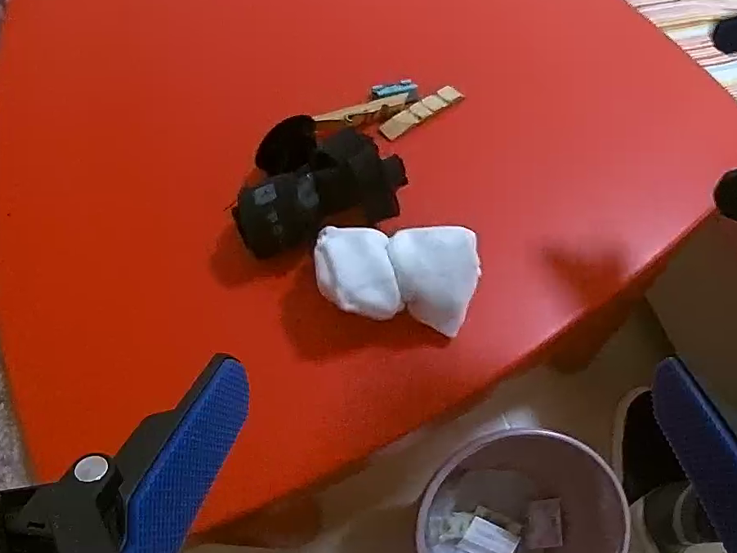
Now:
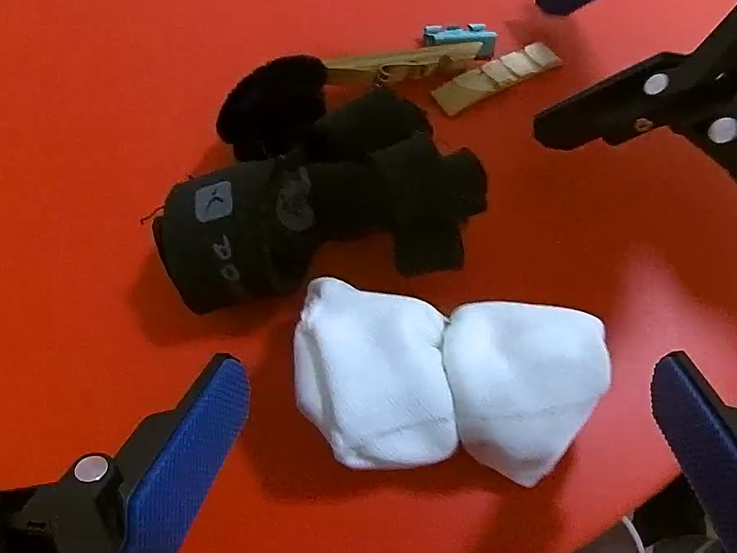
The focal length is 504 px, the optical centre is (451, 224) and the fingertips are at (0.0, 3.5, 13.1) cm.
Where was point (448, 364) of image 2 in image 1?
[390, 253]
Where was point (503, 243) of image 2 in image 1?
[427, 206]
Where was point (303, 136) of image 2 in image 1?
[309, 158]
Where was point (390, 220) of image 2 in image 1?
[359, 196]
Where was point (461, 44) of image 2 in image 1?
[394, 95]
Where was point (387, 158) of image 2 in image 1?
[354, 162]
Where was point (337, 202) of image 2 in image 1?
[331, 191]
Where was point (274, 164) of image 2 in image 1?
[295, 173]
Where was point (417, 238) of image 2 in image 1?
[371, 199]
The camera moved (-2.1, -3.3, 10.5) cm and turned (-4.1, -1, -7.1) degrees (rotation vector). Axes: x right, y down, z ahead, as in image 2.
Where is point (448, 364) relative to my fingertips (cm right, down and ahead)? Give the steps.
In image 1: (390, 253)
Lens distortion: small
Corrected for the turn = (390, 253) rotated by (4.1, 1, 7.1) degrees = (398, 210)
Parallax in y = 210 - 364 = -154 px
Pixels from centre = 210 - 224 = -14 px
Depth = (focal length × move down - pixels from centre × move ahead) / parallax = (504 × (-3.3) - (-14) × 10.5) / (-154) = (-1663.2 - (-147)) / (-154) = -1516.2 / (-154) = 9.8 cm
Right of the camera = (x - centre x) × depth / focal length = (448 - 451) × 9.8 / 504 = -0.1 cm
Down from the camera = (y - centre y) × depth / focal length = (364 - 224) × 9.8 / 504 = 2.7 cm
From the fingertips = (right, down, depth) - fingertips = (-0.1, 2.7, 9.8) - (0.0, 3.5, 13.1) = (-0.1, -0.8, -3.3) cm
Between the fingers? maybe
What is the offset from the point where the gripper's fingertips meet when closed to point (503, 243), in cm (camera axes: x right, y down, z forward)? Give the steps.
In image 1: (427, 206)
Lens distortion: small
Corrected for the turn = (427, 206) rotated by (4.1, 1, 7.1) degrees = (440, 168)
Parallax in y = 168 - 243 = -75 px
Pixels from centre = 168 - 224 = -56 px
Depth = (focal length × move down - pixels from centre × move ahead) / parallax = (504 × (-3.3) - (-56) × 10.5) / (-75) = (-1663.2 - (-588)) / (-75) = -1075.2 / (-75) = 14.3 cm
Right of the camera = (x - centre x) × depth / focal length = (503 - 451) × 14.3 / 504 = 1.5 cm
Down from the camera = (y - centre y) × depth / focal length = (243 - 224) × 14.3 / 504 = 0.5 cm
From the fingertips = (right, down, depth) - fingertips = (1.5, 0.5, 14.3) - (0.0, 3.5, 13.1) = (1.5, -3.0, 1.2) cm
Between the fingers? no
